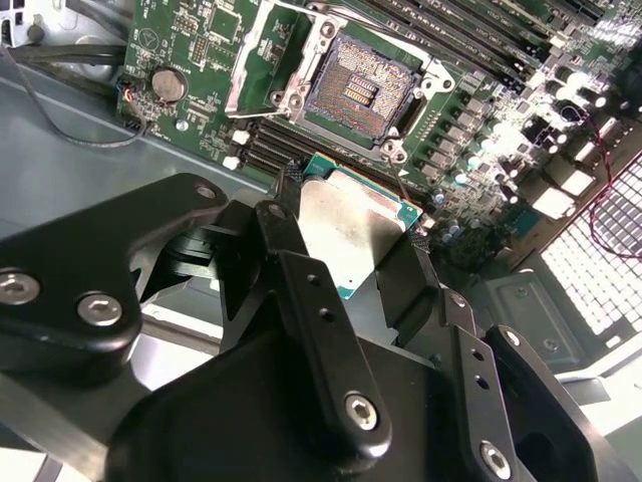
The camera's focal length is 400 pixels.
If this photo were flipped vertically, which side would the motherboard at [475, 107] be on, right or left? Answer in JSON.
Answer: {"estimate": "right"}
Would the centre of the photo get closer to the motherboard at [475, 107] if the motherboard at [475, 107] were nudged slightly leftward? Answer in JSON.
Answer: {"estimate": "yes"}
